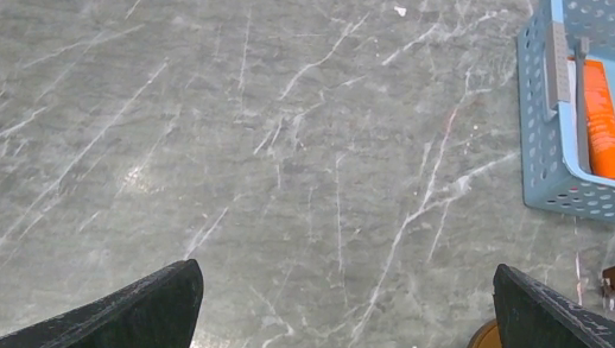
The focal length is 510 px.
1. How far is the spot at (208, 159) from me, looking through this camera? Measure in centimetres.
40.5 cm
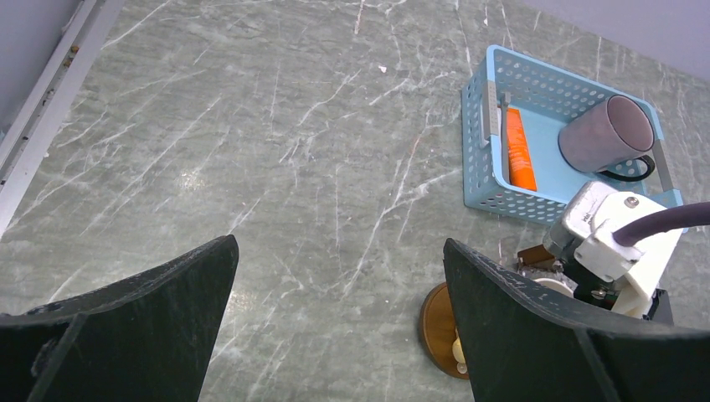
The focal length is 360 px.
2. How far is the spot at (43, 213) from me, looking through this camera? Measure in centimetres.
32.0 cm
